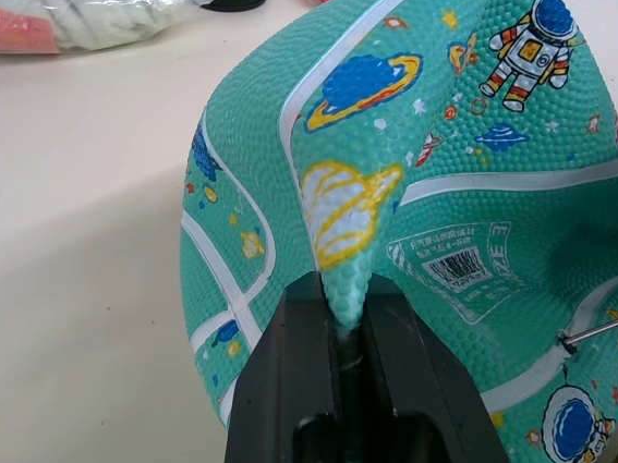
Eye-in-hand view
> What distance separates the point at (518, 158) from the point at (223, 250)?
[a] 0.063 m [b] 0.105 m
b
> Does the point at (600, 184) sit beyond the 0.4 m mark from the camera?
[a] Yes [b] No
b
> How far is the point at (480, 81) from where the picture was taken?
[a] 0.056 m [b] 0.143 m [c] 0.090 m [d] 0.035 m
b
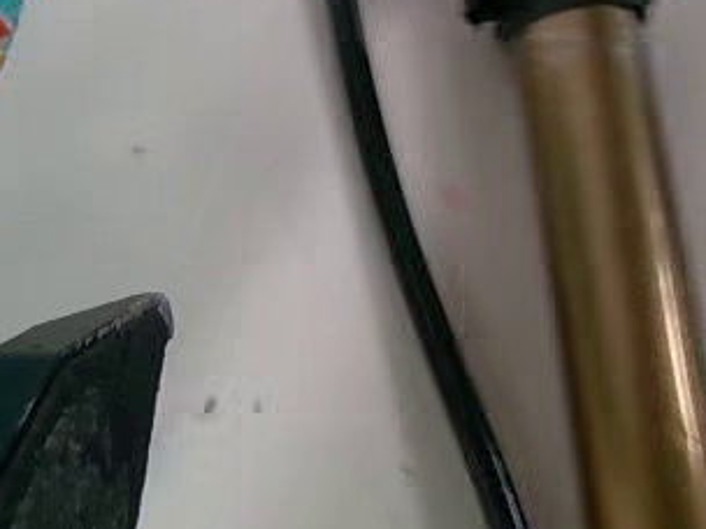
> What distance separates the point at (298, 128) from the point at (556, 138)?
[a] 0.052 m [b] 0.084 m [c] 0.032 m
a
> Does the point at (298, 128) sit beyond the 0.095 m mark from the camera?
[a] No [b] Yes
b
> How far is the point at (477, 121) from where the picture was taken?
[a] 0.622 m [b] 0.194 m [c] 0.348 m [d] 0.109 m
b
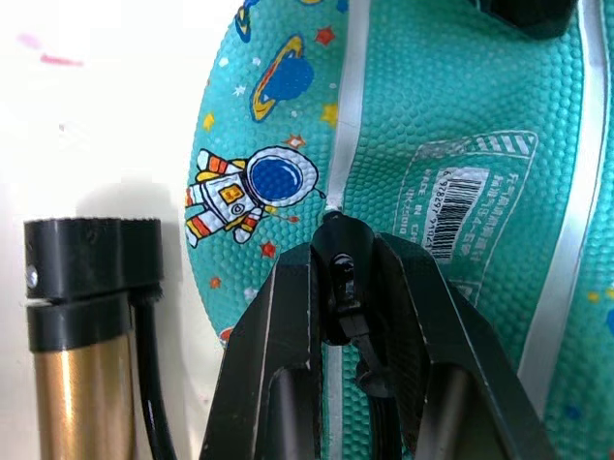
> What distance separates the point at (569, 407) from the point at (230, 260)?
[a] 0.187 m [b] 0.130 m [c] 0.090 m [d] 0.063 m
c
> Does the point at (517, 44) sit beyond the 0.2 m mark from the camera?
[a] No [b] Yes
a
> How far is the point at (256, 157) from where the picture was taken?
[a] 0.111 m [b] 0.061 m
a
